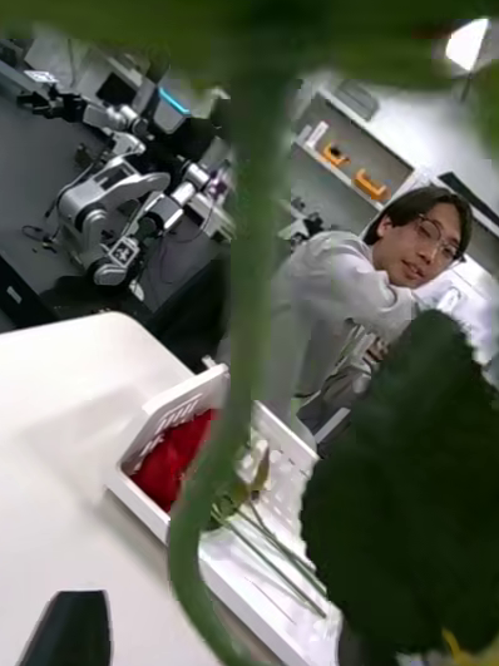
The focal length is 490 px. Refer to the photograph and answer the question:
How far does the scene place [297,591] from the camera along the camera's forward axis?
62.9 cm

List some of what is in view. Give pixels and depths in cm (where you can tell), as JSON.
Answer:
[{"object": "red flowers", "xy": [174, 454], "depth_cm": 57.9}, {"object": "dark leaf", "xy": [420, 486]}]

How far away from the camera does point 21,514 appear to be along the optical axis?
467 millimetres

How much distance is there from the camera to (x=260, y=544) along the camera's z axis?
65.5cm

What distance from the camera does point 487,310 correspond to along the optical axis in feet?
8.08

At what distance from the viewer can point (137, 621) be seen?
456 mm

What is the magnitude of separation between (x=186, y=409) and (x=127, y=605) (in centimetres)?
26.7

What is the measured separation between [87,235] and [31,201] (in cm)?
163.6

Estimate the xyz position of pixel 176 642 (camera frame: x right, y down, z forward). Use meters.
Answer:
(-0.072, 0.308, 0.465)

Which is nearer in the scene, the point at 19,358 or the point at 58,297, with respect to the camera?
the point at 19,358

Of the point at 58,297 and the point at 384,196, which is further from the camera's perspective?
the point at 384,196

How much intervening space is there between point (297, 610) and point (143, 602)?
0.730 feet

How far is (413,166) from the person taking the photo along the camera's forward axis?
205.95 inches

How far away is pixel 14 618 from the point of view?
0.38m

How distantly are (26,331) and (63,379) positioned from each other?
102 mm

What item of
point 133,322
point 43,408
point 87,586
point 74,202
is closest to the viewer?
point 87,586

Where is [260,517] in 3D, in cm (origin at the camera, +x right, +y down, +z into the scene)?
(1.5, 26.4, 69.0)

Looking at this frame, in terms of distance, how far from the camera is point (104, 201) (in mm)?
1937
